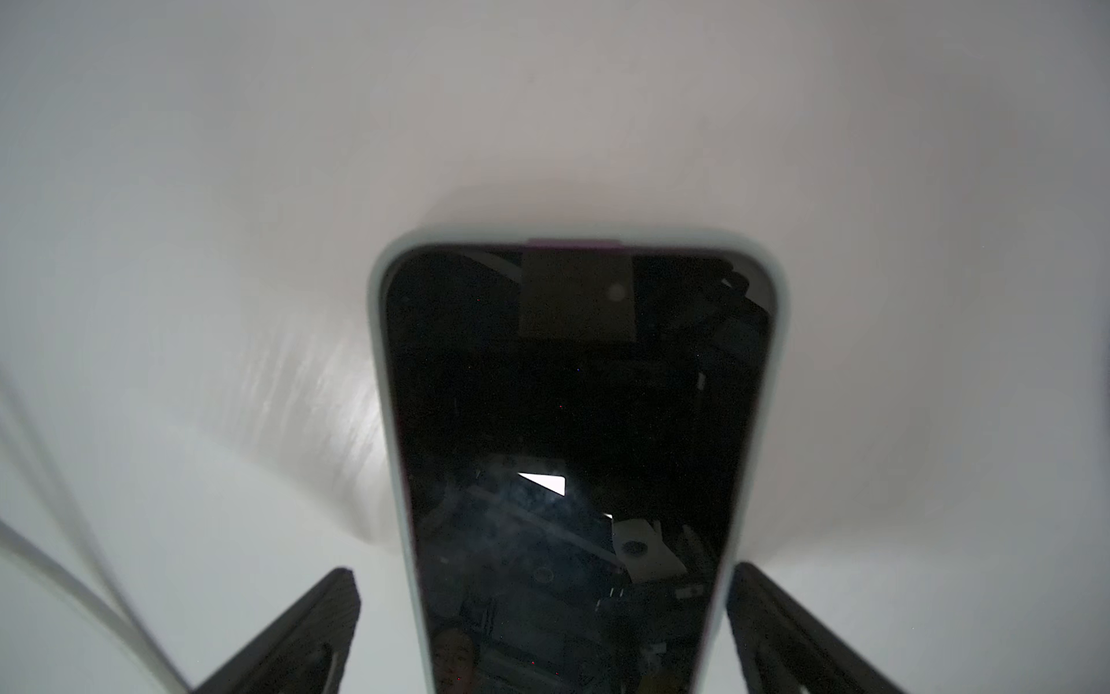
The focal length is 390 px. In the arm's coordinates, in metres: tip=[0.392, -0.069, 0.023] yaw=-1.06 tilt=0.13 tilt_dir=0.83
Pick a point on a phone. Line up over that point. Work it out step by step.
Phone: at (576, 391)
Going straight down, the gripper lands at: (547, 560)
Offset right in the picture ~ 0.007 m
Offset up in the picture ~ 0.044 m
Picture right, in the arm's axes = (cos(yaw), sin(yaw)) = (cos(-1.06), sin(-1.06)) = (0.489, -0.872)
Picture up, in the arm's axes = (-sin(yaw), cos(yaw)) = (0.872, 0.489)
Move = offset right * picture right + offset up * picture up = 0.007 * (0.489, -0.872) + 0.044 * (0.872, 0.489) = (0.042, 0.015) m
Goal = tip + move = (0.392, -0.069) + (0.042, 0.015) = (0.434, -0.054) m
Length of the move = sqrt(0.042**2 + 0.015**2) = 0.045 m
Already lined up (within 0.02 m)? 0.045 >= 0.02, so no
